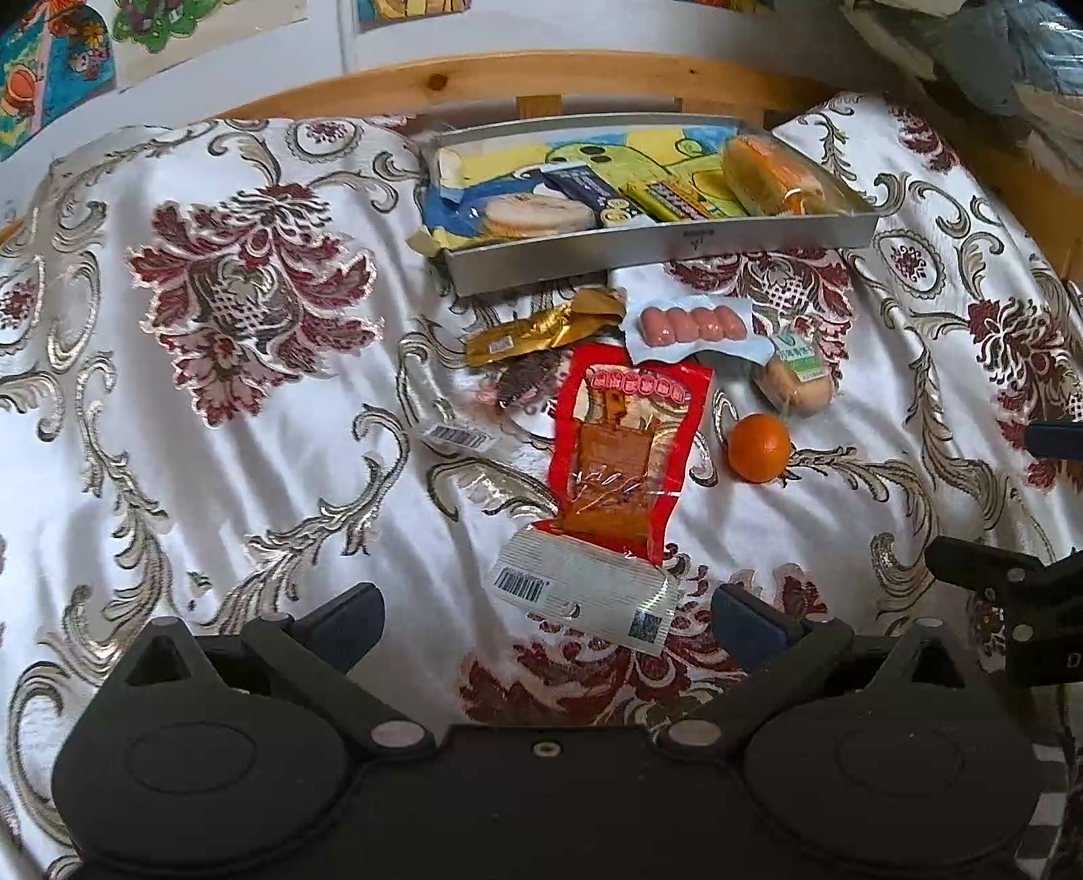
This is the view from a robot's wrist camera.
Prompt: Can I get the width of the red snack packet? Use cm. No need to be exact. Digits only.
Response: 7

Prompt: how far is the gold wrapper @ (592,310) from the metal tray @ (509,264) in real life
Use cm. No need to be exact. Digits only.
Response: 7

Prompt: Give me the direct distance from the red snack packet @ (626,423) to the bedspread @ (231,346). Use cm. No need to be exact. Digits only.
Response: 21

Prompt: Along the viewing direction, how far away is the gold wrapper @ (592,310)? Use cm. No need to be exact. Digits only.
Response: 28

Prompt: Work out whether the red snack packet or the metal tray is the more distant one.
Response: metal tray

